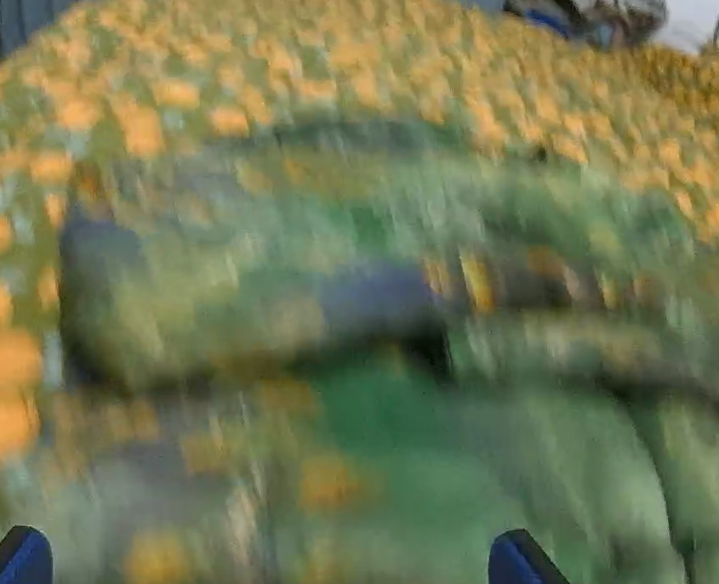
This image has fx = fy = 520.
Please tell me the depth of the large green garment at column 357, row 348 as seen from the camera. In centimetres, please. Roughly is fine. 23
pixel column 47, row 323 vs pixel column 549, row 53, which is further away pixel column 549, row 53
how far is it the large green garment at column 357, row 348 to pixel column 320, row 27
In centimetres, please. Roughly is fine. 80
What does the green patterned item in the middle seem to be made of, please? It seems to be made of soft fabric.
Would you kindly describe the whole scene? A mostly green, multicoloured patterned item lies folded or bunched up on a surface covered with an orange and green pattern. Two dark blue gripper tips show at the bottom edge, and some unclear objects are visible in the background at the top.
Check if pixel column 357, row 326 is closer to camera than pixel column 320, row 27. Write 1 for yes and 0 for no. 1
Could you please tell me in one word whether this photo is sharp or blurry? Blurry
